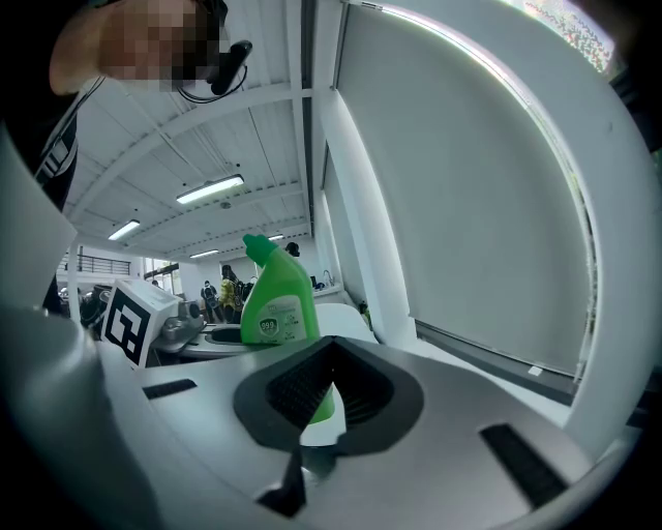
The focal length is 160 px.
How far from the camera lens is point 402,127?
50.3 cm

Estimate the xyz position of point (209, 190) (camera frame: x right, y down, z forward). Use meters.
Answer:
(-1.799, -1.049, 1.819)

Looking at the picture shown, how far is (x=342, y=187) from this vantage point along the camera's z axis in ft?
3.29

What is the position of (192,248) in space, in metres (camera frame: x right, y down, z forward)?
(-4.156, -0.411, 3.736)

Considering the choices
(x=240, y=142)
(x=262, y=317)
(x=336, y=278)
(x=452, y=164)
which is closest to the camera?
(x=262, y=317)

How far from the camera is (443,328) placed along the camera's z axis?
545 mm

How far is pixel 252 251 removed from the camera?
16.0cm

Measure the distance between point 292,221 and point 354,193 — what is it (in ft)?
11.52

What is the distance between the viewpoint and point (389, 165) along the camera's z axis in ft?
2.26

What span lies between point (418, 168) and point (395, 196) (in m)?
0.21

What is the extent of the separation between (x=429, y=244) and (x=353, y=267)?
1.25 meters

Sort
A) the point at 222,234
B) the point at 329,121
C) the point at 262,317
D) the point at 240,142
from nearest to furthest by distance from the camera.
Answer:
the point at 262,317
the point at 329,121
the point at 240,142
the point at 222,234

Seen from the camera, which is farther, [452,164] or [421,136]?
[421,136]

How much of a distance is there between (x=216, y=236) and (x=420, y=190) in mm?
5012

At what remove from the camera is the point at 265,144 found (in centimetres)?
175.7

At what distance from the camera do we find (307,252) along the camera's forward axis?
416.5 centimetres

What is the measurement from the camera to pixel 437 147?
0.39 meters

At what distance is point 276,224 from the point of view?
401.4 centimetres

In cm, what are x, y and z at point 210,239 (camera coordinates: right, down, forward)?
(-356.4, -67.5, 386.7)

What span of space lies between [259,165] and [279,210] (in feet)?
5.36

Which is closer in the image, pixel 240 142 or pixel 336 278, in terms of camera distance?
pixel 240 142

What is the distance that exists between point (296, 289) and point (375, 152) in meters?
0.95

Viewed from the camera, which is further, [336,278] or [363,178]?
[336,278]
